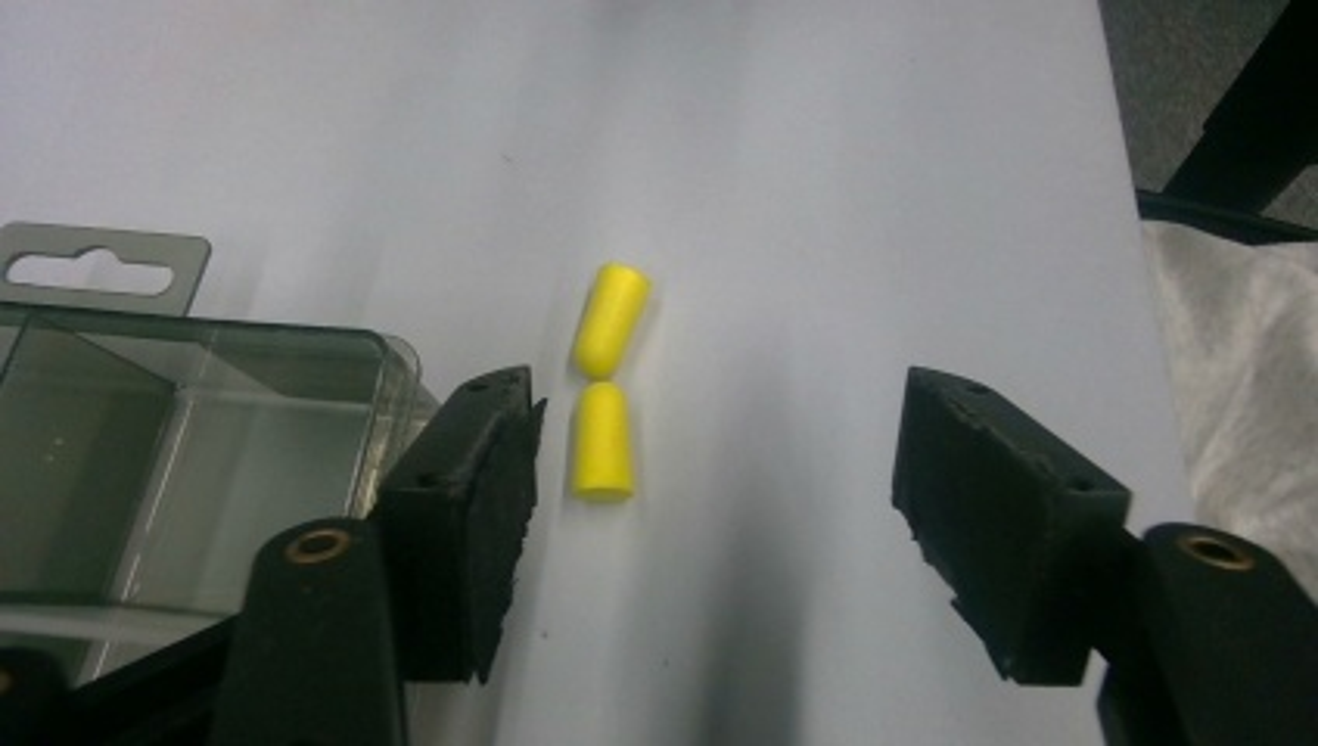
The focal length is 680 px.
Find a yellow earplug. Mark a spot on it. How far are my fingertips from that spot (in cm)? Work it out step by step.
Where the fingertips would meet: pixel (716, 418), depth ≈ 11.4 cm
Yellow earplug: pixel (617, 303), depth ≈ 14.8 cm
Forward = object depth − fingertip depth = 14.8 − 11.4 = 3.4 cm
Right of the fingertips ≈ -1.9 cm
Down from the fingertips ≈ -2.3 cm
Distance = √(forward² + right² + down²) = √(3.4² + (-1.9)² + (-2.3)²) = 4.5 cm
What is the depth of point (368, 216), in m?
0.171
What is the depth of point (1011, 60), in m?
0.184
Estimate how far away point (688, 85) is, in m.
0.183
